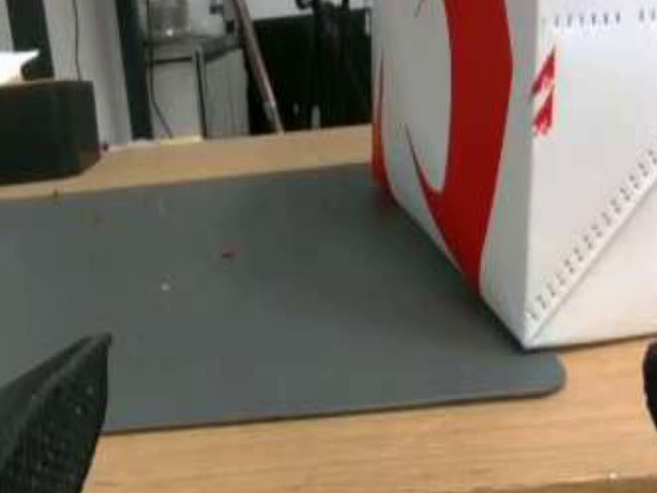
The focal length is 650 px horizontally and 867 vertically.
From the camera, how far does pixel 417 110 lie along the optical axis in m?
0.351

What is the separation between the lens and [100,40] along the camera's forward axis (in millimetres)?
1402

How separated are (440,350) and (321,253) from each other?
5.41 inches

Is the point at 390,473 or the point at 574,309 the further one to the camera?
the point at 574,309

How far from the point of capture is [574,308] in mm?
259

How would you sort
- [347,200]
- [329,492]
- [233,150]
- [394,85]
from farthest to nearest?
[233,150]
[347,200]
[394,85]
[329,492]

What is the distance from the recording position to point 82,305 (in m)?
0.357

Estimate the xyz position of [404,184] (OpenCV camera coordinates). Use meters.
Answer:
(0.048, -0.028, 0.416)

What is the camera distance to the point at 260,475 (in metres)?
0.209

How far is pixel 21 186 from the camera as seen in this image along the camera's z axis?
0.695 meters

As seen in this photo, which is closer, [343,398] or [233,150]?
[343,398]

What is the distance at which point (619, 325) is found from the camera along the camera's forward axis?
263 mm

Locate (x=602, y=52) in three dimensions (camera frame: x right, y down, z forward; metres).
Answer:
(0.100, -0.053, 0.242)

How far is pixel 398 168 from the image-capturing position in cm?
41.7

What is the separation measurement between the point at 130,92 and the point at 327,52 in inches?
26.94

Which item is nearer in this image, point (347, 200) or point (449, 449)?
point (449, 449)

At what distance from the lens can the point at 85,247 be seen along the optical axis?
0.458 m

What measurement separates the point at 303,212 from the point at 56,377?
39.0 cm

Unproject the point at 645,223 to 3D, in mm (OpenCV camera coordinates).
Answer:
(125, -6, 257)

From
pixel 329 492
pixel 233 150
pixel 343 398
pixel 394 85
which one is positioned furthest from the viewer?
pixel 233 150

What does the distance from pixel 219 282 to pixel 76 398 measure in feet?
0.879

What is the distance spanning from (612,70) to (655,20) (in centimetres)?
2.0

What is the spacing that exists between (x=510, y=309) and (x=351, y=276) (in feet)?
0.363
